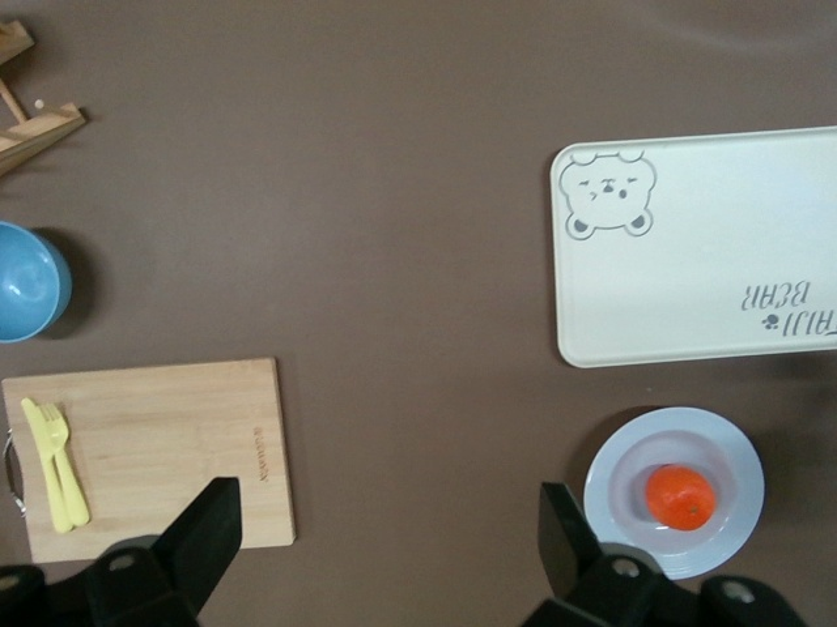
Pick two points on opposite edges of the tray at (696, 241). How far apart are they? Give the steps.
Real size ≈ 26.5 cm
Edges: (690, 137), (705, 356)
Apparent size = sqrt((705 - 690)^2 + (356 - 137)^2) = 220 px
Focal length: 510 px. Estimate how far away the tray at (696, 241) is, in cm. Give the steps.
Depth = focal length * real size / apparent size = 510 * 26.5 / 220 = 61.4 cm
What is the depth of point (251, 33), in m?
0.578
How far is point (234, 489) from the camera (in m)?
0.147
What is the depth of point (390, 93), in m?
0.587
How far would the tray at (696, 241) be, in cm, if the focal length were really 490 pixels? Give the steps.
Depth = focal length * real size / apparent size = 490 * 26.5 / 220 = 59.0 cm
